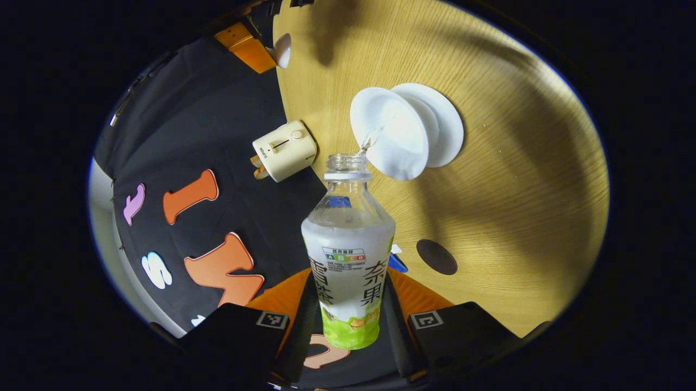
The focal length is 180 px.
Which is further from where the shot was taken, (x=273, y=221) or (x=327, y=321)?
(x=273, y=221)

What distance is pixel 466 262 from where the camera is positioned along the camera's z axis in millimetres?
211

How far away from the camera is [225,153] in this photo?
491 mm

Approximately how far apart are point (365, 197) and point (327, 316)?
0.116m

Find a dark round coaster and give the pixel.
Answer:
(436, 257)

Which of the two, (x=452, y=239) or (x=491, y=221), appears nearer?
(x=491, y=221)

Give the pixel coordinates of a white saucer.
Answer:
[448, 127]

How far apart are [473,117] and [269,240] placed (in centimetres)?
63.3

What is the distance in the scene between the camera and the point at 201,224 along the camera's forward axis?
457mm

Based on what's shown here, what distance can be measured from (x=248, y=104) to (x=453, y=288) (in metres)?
0.945

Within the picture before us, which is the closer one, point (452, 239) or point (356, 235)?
point (356, 235)

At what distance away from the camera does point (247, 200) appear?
528mm

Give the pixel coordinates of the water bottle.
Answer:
(348, 260)

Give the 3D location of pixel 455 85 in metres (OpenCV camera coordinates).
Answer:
(0.082, -0.098, 0.085)

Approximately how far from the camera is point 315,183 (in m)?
0.658

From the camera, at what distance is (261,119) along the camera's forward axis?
0.552 meters

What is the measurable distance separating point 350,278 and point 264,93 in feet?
2.610

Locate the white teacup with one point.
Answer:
(389, 132)

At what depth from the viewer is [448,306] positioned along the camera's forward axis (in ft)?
0.239

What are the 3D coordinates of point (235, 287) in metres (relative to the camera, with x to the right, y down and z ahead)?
(-0.407, 0.366, 0.453)

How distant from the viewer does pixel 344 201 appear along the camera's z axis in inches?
4.25
